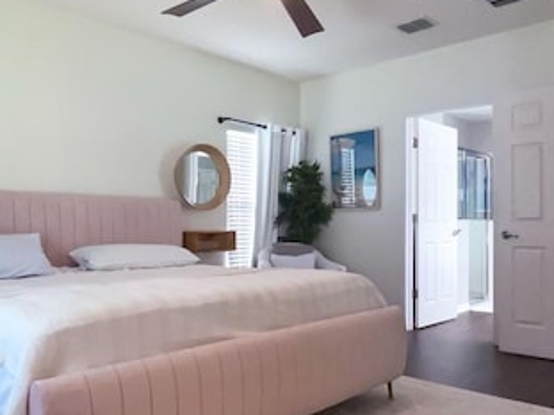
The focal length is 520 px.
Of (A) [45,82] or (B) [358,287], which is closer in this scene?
(B) [358,287]

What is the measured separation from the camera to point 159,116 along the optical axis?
4527mm

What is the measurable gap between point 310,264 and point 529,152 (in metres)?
2.13

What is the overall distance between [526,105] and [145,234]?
3327 millimetres

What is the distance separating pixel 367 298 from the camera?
10.2 ft

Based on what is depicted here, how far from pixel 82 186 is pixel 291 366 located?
7.90ft

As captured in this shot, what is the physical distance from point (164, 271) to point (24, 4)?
2.22 m

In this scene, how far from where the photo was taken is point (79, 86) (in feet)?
13.0

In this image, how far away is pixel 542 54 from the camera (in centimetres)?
432

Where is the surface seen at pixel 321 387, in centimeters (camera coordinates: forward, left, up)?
(262, -21, -87)

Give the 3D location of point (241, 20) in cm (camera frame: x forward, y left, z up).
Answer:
(405, 29, 150)

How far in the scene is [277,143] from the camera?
17.9 feet

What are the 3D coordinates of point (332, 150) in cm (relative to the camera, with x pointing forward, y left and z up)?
(569, -58, 64)

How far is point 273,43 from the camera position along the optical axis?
459 cm

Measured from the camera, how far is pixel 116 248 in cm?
363

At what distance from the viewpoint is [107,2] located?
12.1 ft

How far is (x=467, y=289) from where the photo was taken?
705cm

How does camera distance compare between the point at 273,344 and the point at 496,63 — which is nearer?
the point at 273,344

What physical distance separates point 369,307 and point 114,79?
2.73 metres

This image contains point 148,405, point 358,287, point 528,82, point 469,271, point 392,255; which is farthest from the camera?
point 469,271

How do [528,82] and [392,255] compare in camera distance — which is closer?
[528,82]

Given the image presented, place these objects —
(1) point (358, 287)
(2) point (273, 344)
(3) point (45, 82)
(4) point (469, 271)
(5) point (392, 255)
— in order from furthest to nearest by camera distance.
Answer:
(4) point (469, 271) → (5) point (392, 255) → (3) point (45, 82) → (1) point (358, 287) → (2) point (273, 344)

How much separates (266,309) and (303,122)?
3.79 meters
